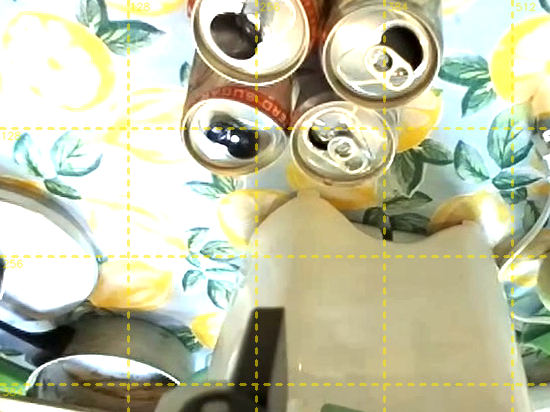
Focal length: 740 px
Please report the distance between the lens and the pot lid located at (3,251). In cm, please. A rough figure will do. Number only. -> 65
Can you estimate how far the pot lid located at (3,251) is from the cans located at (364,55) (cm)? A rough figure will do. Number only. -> 43
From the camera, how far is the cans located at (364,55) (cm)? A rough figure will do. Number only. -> 33
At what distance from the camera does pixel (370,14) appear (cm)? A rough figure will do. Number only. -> 33
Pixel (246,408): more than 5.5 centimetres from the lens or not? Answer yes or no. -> Yes
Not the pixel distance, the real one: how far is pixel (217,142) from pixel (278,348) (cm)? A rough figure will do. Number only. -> 26
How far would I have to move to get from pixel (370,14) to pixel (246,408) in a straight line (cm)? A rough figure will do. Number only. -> 25
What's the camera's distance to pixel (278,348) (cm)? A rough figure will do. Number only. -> 14
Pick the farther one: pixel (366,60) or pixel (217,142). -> pixel (217,142)
